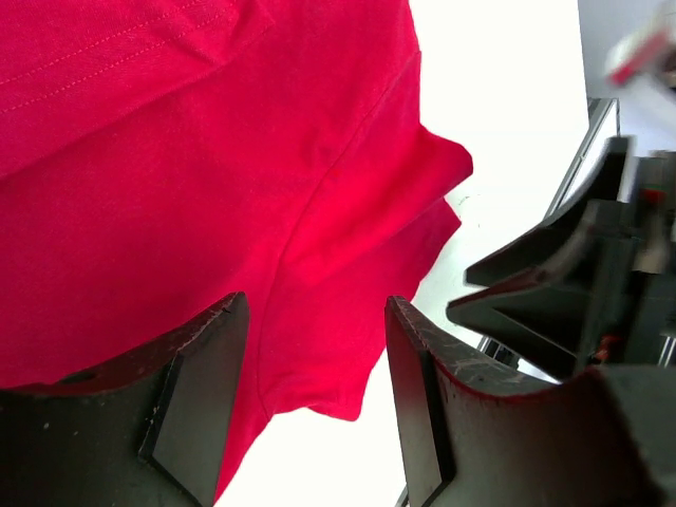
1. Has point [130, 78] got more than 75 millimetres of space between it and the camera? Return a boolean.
true
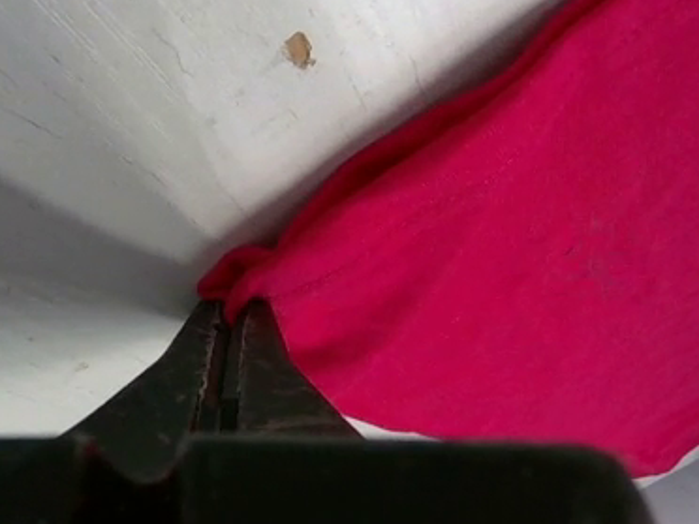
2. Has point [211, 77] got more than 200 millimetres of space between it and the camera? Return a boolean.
false
